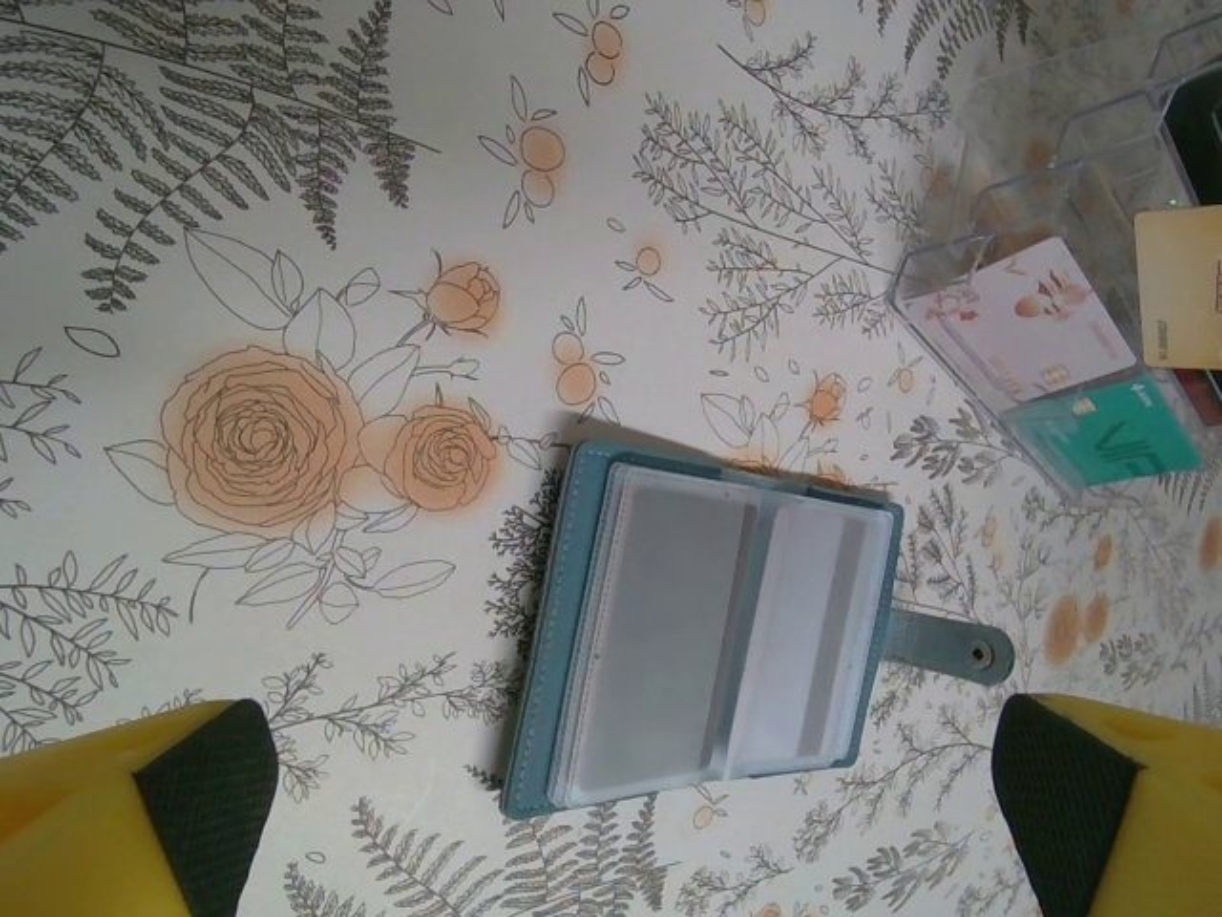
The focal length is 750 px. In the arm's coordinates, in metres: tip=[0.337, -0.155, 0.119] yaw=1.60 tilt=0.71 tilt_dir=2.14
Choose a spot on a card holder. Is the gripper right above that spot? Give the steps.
Card holder: pixel (707, 633)
Going straight down, the gripper lands at: (370, 570)
Offset right in the picture ≈ 0.097 m
Offset up in the picture ≈ -0.034 m
Picture right, in the arm's axes = (cos(yaw), sin(yaw)) = (cos(1.60), sin(1.60)) = (-0.029, 1.000)
Picture up, in the arm's axes = (-sin(yaw), cos(yaw)) = (-1.000, -0.029)
Move = offset right × picture right + offset up × picture up = 0.097 × (-0.029, 1.000) + (-0.034) × (-1.000, -0.029) = (0.031, 0.098) m
Goal = tip + move = (0.337, -0.155) + (0.031, 0.098) = (0.368, -0.057) m
Length of the move = √(0.031² + 0.098²) = 0.103 m
Lined up (within 0.02 m)? 0.103 ≥ 0.02, so no
